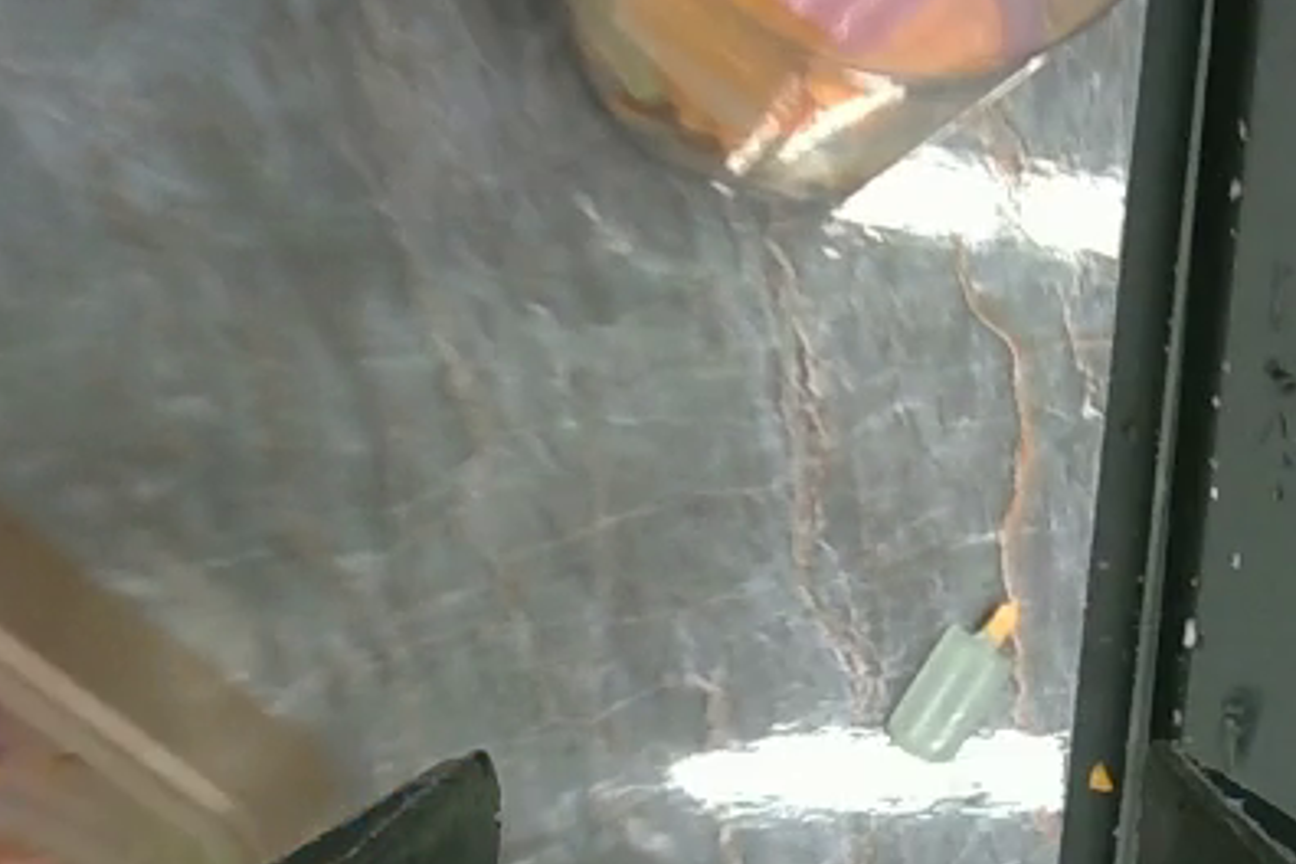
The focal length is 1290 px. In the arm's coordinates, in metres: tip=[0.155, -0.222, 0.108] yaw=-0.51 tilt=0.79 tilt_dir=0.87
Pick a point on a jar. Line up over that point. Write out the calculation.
Jar: at (793, 8)
Going straight down, the gripper lands at: (726, 673)
Error right in the picture ≈ -0.001 m
Error up in the picture ≈ 0.090 m
Picture right, in the arm's axes = (cos(yaw), sin(yaw)) = (cos(-0.51), sin(-0.51)) = (0.873, -0.488)
Picture up, in the arm's axes = (-sin(yaw), cos(yaw)) = (0.488, 0.873)
Move = error right × picture right + error up × picture up = -0.001 × (0.873, -0.488) + 0.090 × (0.488, 0.873) = (0.043, 0.079) m
Goal = tip + move = (0.155, -0.222) + (0.043, 0.079) = (0.198, -0.143) m
Distance to move = √(0.043² + 0.079²) = 0.090 m
Lined up before moving (within 0.02 m)? 0.090 ≥ 0.02, so no
